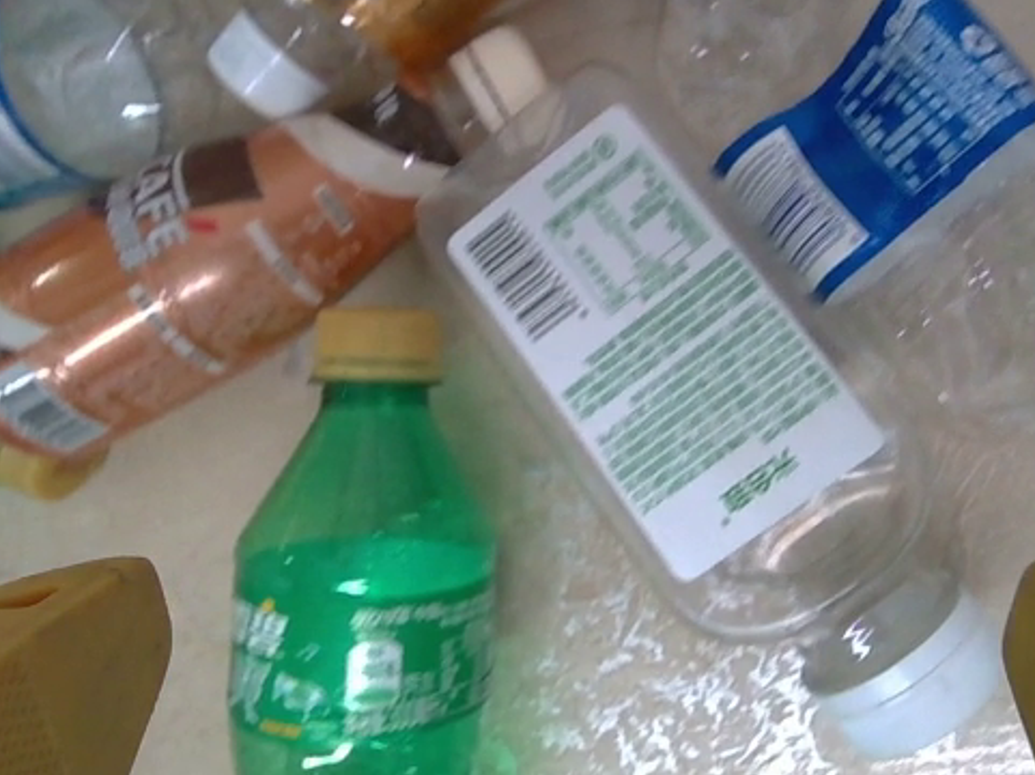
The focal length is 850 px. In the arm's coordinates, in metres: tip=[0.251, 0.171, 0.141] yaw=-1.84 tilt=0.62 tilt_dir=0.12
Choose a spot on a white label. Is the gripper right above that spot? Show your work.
White label: at (683, 377)
Where the gripper would land: (698, 499)
Offset right in the picture ≈ -0.003 m
Offset up in the picture ≈ 0.025 m
Picture right, in the arm's axes = (cos(yaw), sin(yaw)) = (cos(-1.84), sin(-1.84)) = (-0.266, -0.964)
Picture up, in the arm's axes = (-sin(yaw), cos(yaw)) = (0.964, -0.266)
Move = offset right * picture right + offset up * picture up = -0.003 * (-0.266, -0.964) + 0.025 * (0.964, -0.266) = (0.025, -0.004) m
New position = tip + move = (0.251, 0.171) + (0.025, -0.004) = (0.276, 0.167) m
Distance to move = sqrt(0.025^2 + (-0.004)^2) = 0.025 m
Lined up (within 0.02 m)? 0.025 >= 0.02, so no
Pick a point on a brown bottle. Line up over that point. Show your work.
Brown bottle: at (136, 315)
Where the gripper would land: (698, 499)
Offset right in the picture ≈ -0.129 m
Offset up in the picture ≈ 0.040 m
Picture right, in the arm's axes = (cos(yaw), sin(yaw)) = (cos(-1.84), sin(-1.84)) = (-0.266, -0.964)
Picture up, in the arm's axes = (-sin(yaw), cos(yaw)) = (0.964, -0.266)
Move = offset right * picture right + offset up * picture up = -0.129 * (-0.266, -0.964) + 0.040 * (0.964, -0.266) = (0.073, 0.114) m
New position = tip + move = (0.251, 0.171) + (0.073, 0.114) = (0.324, 0.285) m
Distance to move = sqrt(0.073^2 + 0.114^2) = 0.135 m
Lined up to begin with (within 0.02 m)? 0.135 >= 0.02, so no
